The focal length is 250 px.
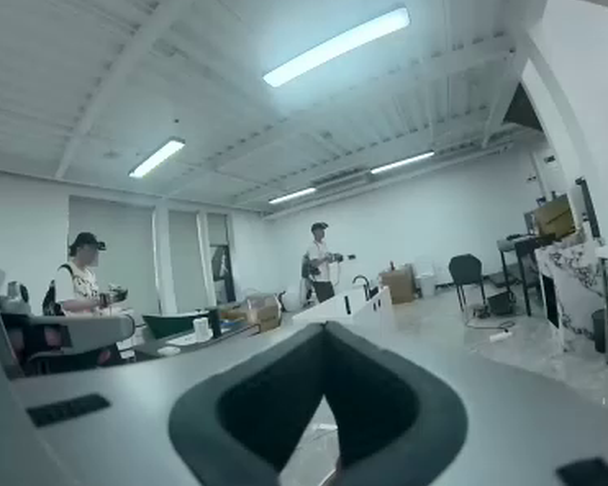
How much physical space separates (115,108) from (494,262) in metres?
6.096

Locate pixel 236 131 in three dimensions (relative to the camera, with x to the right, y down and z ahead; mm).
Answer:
(-854, -1355, 2812)

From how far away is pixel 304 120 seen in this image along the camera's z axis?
2618 millimetres

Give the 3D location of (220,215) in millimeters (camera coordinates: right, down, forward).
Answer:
(-1772, -560, 5099)

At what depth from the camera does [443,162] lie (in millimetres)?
4123

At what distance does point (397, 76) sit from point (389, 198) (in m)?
2.952

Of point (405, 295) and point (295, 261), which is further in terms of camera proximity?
point (295, 261)

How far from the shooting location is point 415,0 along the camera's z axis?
1209 mm

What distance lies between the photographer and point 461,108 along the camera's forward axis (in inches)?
112.15

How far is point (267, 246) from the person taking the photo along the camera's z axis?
18.043ft

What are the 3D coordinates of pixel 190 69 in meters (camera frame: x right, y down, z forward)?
(-0.996, -1.427, 1.689)

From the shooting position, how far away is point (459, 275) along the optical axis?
9.513ft

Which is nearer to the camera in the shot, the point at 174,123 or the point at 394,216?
the point at 174,123

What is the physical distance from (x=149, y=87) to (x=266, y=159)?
7.083ft

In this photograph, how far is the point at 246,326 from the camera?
1.741 metres

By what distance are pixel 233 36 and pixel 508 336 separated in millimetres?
3526

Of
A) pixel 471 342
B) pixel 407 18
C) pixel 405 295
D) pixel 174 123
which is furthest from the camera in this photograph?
pixel 405 295

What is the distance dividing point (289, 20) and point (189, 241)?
4217 millimetres

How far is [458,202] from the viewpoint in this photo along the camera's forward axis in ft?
13.749

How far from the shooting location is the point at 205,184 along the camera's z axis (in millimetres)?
4160

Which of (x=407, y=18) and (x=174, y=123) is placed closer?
(x=407, y=18)

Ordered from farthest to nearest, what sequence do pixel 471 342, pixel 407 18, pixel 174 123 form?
pixel 174 123 > pixel 471 342 > pixel 407 18

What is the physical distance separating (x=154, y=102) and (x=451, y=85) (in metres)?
3.353
